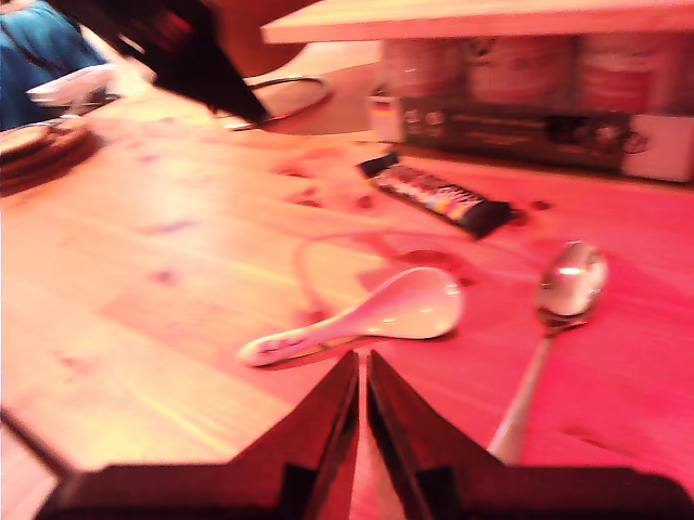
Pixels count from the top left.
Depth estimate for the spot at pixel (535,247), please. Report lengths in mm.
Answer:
The spot at pixel (535,247) sits about 372 millimeters away.
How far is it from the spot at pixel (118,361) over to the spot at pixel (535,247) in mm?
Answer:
My estimate is 318 millimeters.
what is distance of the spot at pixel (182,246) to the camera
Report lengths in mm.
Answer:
Somewhere near 473 millimeters.
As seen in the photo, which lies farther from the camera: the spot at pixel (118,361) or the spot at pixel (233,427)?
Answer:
The spot at pixel (118,361) is the more distant one.
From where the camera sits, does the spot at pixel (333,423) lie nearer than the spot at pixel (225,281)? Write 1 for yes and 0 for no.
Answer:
1
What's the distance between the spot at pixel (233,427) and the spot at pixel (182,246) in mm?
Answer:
Just about 232 millimeters.
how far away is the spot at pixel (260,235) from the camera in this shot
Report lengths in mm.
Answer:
462 millimeters.
